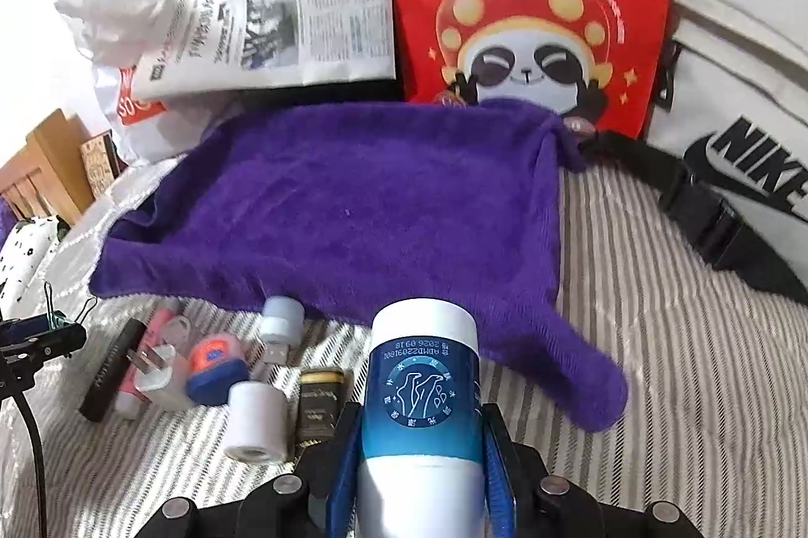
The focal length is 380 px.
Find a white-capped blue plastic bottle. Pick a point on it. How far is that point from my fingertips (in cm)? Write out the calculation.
Where the fingertips would meet: at (423, 421), depth ≈ 12.9 cm
White-capped blue plastic bottle: at (421, 472), depth ≈ 8.7 cm
Ahead = object depth − fingertip depth = 8.7 − 12.9 = -4.2 cm
Right of the fingertips ≈ -0.1 cm
Down from the fingertips ≈ 0.1 cm
Total distance = √(ahead² + right² + down²) = √((-4.2)² + (-0.1)² + 0.1²) = 4.2 cm
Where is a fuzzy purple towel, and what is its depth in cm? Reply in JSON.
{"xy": [350, 210], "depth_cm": 25.6}
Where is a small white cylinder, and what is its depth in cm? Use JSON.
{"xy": [254, 438], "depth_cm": 14.1}
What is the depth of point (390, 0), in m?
0.23
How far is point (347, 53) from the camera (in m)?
0.28
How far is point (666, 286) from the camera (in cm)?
20.1
